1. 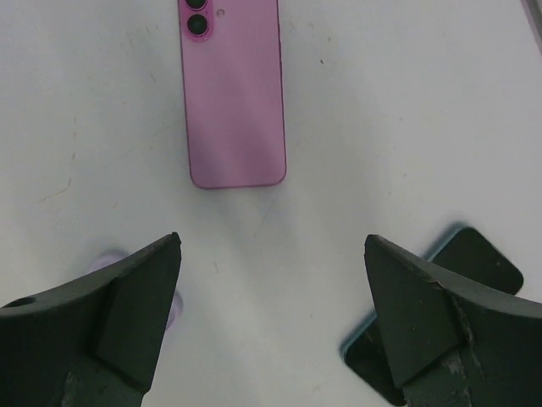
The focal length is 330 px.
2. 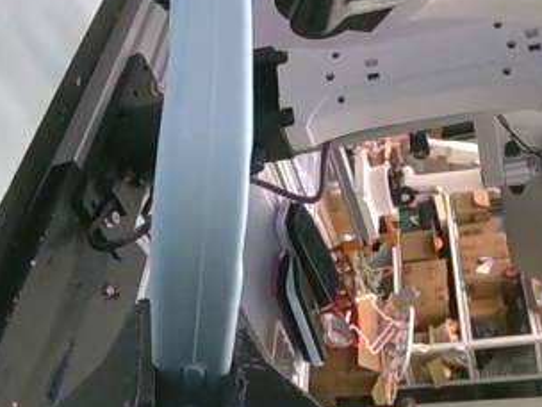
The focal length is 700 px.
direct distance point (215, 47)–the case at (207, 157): 0.018 meters
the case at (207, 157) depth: 0.091 meters
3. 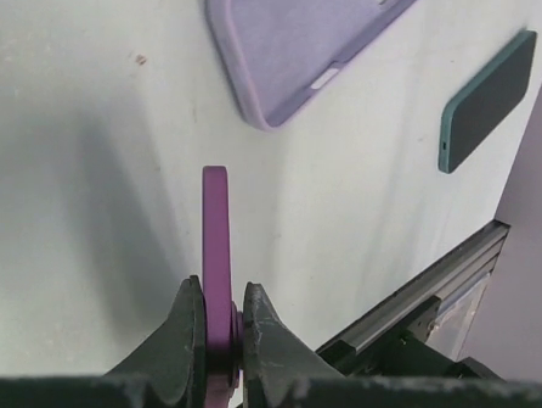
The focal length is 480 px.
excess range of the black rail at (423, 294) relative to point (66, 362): 0.334 meters
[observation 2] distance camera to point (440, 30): 0.494 meters
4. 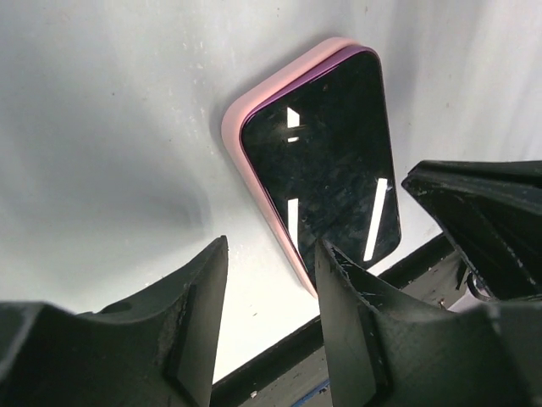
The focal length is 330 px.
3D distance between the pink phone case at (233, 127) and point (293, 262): 0.091 meters
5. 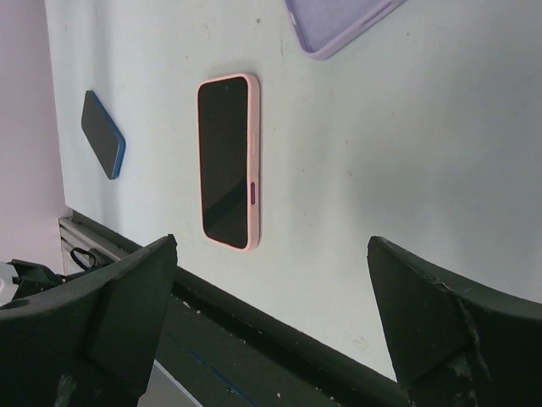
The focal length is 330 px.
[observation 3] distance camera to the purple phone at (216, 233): 0.133 meters
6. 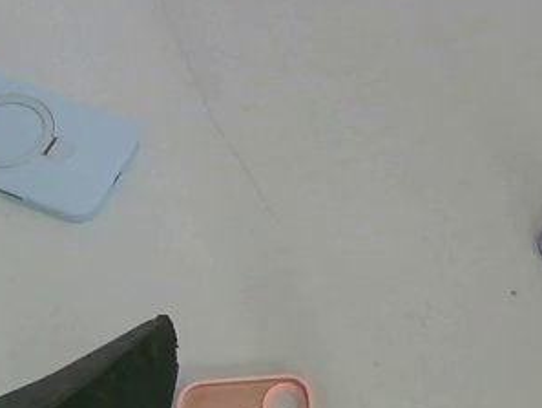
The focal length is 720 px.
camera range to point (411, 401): 0.405 meters
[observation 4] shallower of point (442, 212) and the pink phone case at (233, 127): The pink phone case at (233, 127)
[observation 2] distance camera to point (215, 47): 0.099 meters
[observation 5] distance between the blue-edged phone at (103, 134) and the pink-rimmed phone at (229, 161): 0.296 meters
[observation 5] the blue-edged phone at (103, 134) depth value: 0.485 meters
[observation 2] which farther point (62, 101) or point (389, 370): Point (389, 370)
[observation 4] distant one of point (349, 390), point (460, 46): Point (460, 46)
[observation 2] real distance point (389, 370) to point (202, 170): 4.137 meters
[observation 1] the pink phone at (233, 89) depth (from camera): 0.244 meters
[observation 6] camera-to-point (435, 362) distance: 0.417 meters
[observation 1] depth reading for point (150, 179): 0.249 meters
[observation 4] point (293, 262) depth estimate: 0.189 meters
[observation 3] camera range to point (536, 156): 0.656 meters
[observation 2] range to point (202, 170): 0.090 meters
